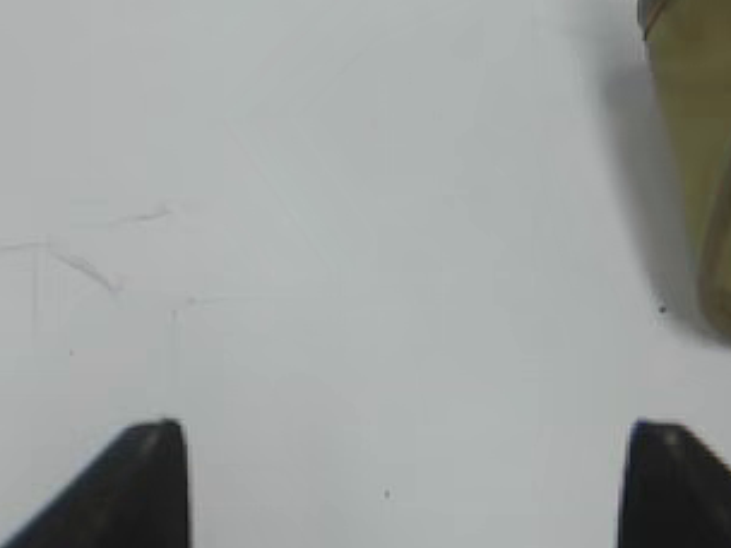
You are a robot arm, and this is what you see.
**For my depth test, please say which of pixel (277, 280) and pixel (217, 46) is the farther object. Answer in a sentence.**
Between pixel (277, 280) and pixel (217, 46), the object deeper in the scene is pixel (217, 46).

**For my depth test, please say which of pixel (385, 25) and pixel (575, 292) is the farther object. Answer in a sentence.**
Between pixel (385, 25) and pixel (575, 292), the object deeper in the scene is pixel (385, 25).

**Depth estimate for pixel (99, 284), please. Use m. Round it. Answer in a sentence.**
The scene depth at pixel (99, 284) is 0.38 metres.

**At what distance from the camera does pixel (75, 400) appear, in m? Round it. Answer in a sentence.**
The z-distance from the camera to pixel (75, 400) is 0.36 metres.

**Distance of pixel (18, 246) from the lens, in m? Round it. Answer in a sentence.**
Pixel (18, 246) sits 0.39 metres from the camera.

